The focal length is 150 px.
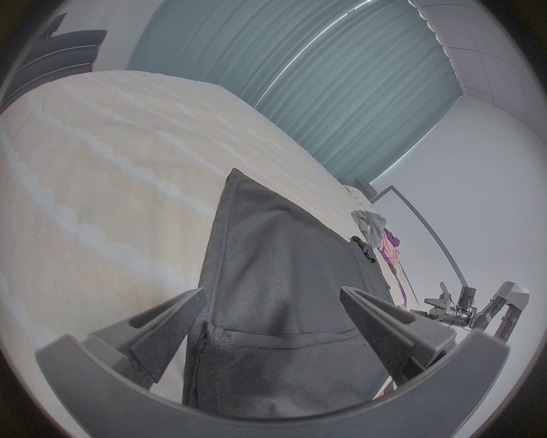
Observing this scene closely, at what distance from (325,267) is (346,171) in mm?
1849

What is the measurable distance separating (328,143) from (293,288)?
5.584 ft

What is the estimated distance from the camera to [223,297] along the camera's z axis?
0.100m

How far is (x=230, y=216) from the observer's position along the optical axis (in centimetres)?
15.6

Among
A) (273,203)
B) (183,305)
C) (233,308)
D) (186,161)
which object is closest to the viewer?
(183,305)

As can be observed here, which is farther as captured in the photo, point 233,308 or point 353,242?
point 353,242

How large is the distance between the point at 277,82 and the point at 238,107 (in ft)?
2.752

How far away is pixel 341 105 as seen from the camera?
1180 millimetres

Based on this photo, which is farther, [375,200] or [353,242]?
[375,200]

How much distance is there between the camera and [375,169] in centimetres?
167.9

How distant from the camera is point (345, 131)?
136.1cm

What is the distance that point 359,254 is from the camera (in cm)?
36.4

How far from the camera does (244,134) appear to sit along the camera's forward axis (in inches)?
14.77

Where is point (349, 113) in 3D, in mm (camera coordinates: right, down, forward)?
(789, -1090, 1224)

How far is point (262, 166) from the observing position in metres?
0.308

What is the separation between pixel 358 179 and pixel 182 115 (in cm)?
210.0

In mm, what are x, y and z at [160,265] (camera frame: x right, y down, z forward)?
(-79, 32, 86)

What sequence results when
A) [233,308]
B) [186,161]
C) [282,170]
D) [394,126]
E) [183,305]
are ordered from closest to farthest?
[183,305] → [233,308] → [186,161] → [282,170] → [394,126]

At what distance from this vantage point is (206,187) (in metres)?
0.162

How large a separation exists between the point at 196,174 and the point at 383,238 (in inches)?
37.74

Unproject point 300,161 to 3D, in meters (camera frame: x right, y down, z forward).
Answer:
(0.127, -0.266, 0.651)

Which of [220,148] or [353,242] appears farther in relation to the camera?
[353,242]

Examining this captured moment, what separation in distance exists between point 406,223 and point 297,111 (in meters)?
1.552
